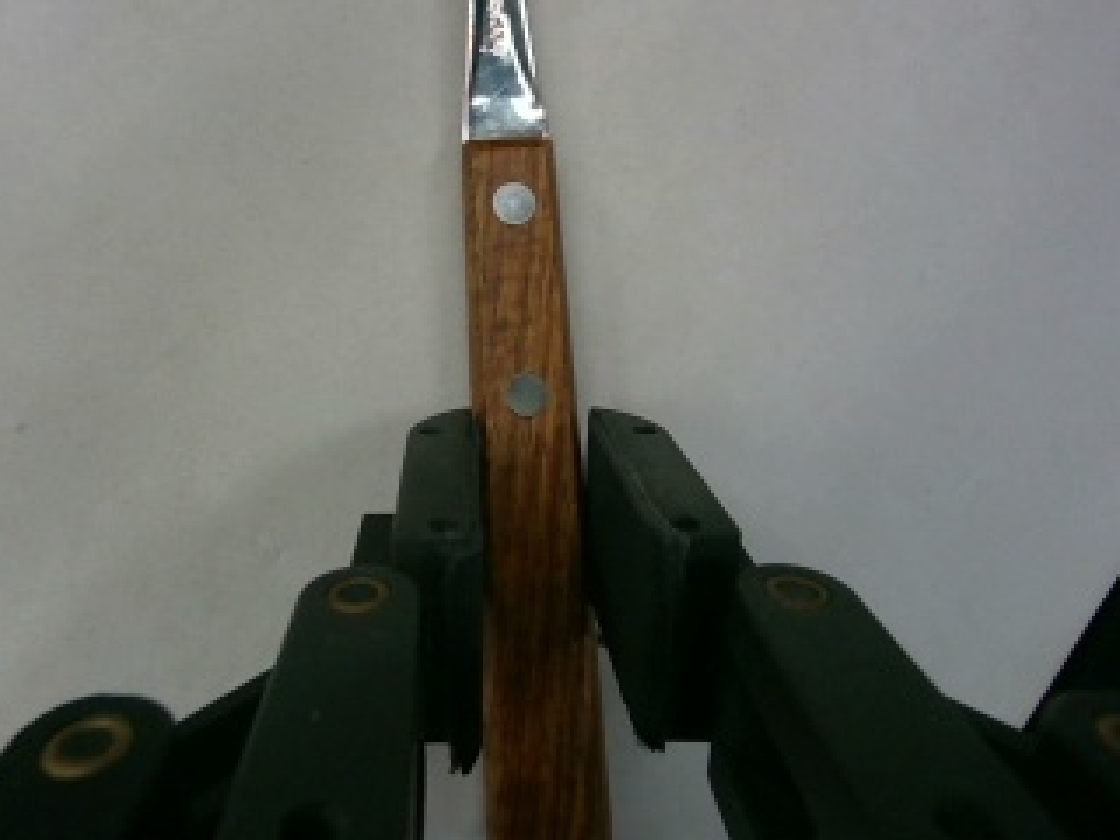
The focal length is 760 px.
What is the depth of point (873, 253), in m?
0.118
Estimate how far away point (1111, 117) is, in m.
0.123
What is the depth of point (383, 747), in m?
0.050
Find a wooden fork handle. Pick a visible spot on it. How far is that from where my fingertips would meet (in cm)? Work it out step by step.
Where the fingertips would meet: pixel (533, 471), depth ≈ 11.4 cm
Wooden fork handle: pixel (530, 526), depth ≈ 8.8 cm
Ahead = object depth - fingertip depth = 8.8 - 11.4 = -2.6 cm
Right of the fingertips ≈ -0.2 cm
Down from the fingertips ≈ 0.5 cm
Distance = sqrt(ahead^2 + right^2 + down^2) = sqrt((-2.6)^2 + (-0.2)^2 + 0.5^2) = 2.7 cm
